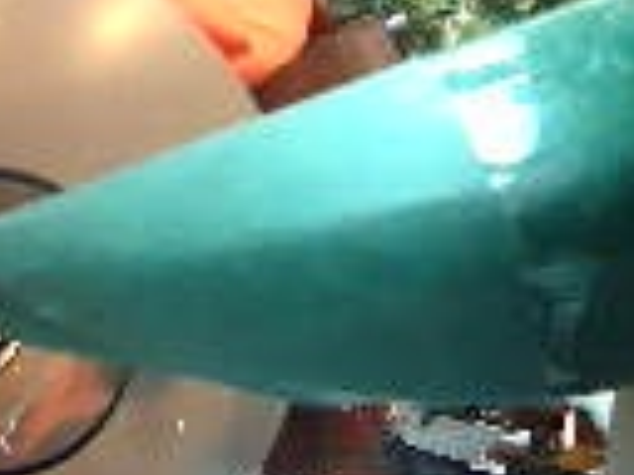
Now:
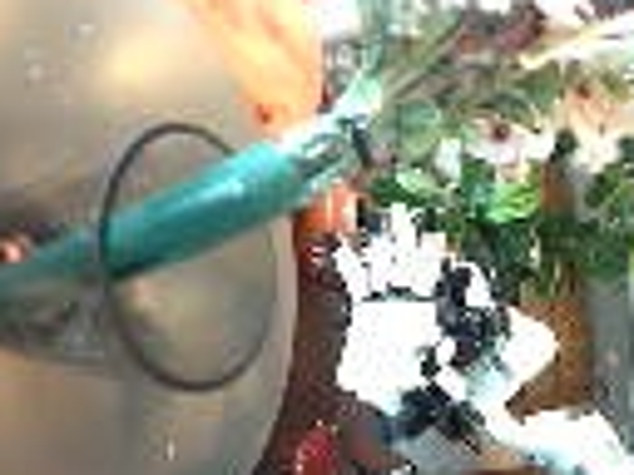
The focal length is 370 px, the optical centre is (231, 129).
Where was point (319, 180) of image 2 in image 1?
moved
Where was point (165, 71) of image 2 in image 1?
[96, 38]
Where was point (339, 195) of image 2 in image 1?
hidden
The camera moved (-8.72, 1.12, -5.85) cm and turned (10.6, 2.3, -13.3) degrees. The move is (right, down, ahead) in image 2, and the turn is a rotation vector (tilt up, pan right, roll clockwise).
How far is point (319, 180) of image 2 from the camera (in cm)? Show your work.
Match in image 1: it moved, so can't triangulate
Depth by eye ≈ 16.1 cm
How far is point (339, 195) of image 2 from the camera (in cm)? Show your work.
Match in image 1: hidden, so can't triangulate
Depth by eye ≈ 210.6 cm
